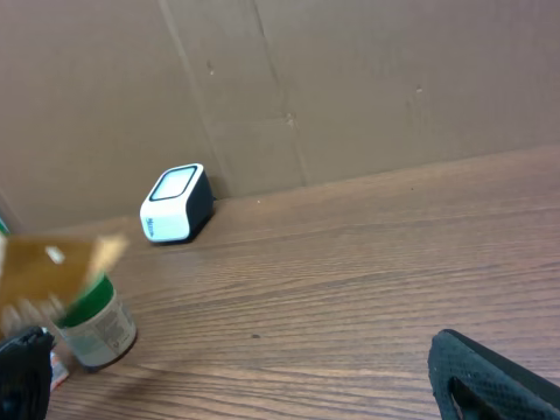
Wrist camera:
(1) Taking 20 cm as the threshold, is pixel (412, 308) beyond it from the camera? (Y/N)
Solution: Y
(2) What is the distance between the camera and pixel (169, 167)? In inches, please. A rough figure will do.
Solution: 28
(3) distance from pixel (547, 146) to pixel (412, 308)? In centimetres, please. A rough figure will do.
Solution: 35
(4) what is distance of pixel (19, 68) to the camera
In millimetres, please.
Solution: 699
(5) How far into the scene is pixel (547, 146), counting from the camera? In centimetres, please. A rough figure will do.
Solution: 53
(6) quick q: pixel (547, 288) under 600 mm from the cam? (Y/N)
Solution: Y
